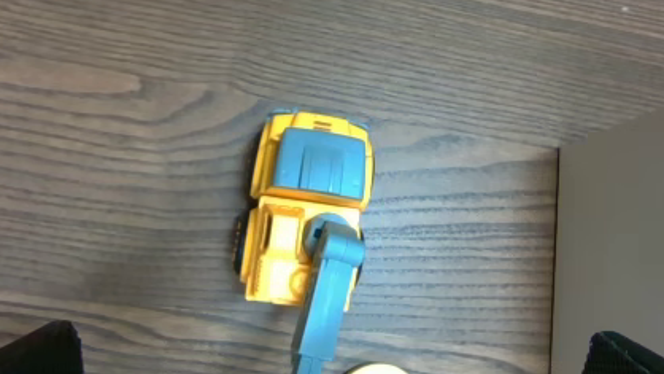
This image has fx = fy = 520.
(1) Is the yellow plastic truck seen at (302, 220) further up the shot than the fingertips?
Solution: Yes
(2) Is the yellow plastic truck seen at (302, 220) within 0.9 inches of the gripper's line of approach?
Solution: No
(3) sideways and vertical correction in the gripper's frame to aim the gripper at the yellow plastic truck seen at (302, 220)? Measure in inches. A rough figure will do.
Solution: Left: 1 inch, down: 2 inches
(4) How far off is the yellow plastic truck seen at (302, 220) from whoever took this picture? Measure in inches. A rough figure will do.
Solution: Roughly 9 inches
